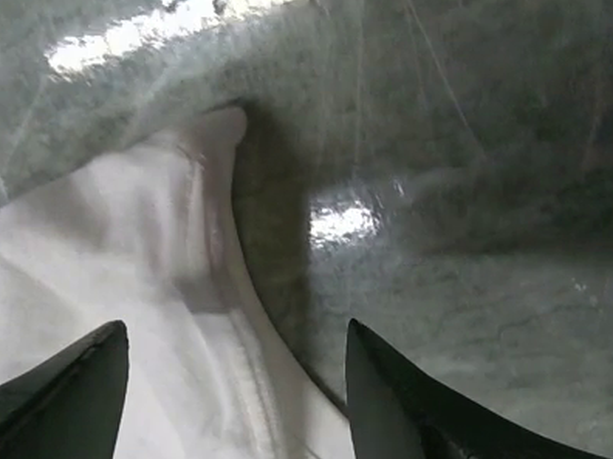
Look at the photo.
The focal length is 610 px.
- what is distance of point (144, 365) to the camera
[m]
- 0.177 metres
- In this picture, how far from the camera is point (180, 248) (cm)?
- 16.1 centimetres
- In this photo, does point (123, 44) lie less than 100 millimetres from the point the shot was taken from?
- no
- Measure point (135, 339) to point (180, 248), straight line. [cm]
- 3.4 centimetres
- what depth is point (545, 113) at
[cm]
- 14.5 centimetres
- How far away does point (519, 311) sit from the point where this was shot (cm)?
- 16.7 centimetres
